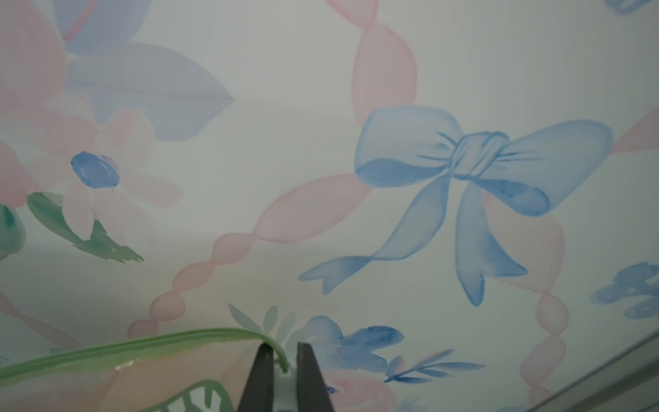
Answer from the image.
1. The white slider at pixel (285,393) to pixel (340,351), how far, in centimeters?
around 24.9 cm
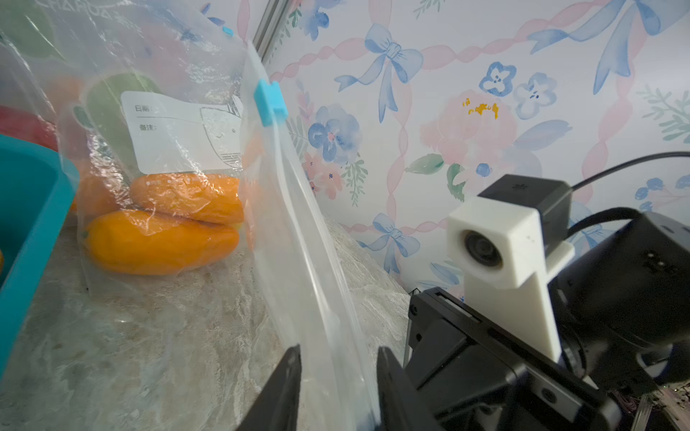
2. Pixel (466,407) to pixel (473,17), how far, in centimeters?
around 61.9 cm
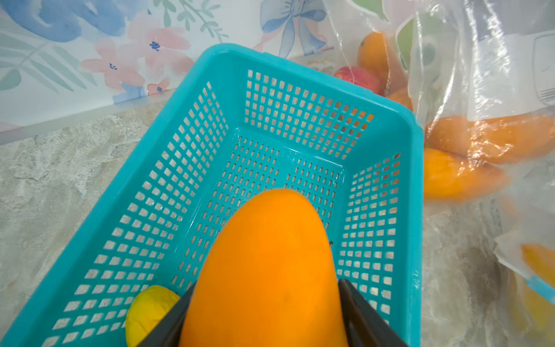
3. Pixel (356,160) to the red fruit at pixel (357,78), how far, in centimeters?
around 11.0 cm
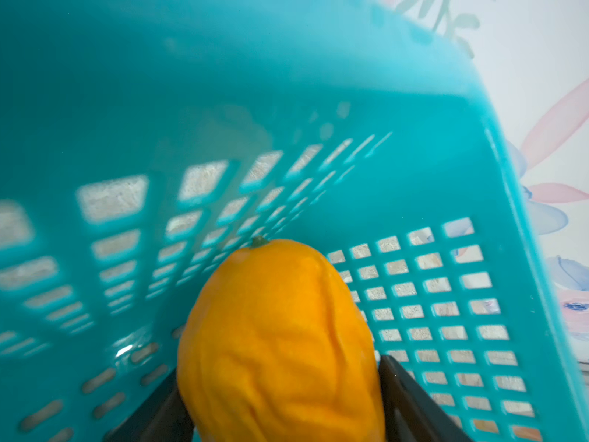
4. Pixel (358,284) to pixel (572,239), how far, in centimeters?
around 28.4 cm
